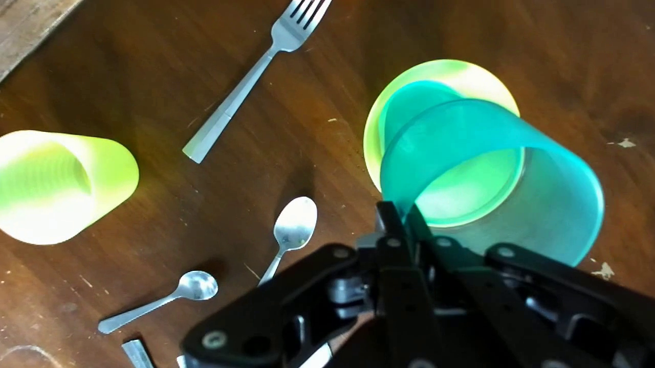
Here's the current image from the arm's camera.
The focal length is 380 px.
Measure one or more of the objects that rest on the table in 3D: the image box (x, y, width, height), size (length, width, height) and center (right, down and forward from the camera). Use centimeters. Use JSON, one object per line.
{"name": "silver metal spoon", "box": [98, 270, 120, 64], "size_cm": [12.9, 2.7, 1.5], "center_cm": [-16.1, 11.0, 35.0]}

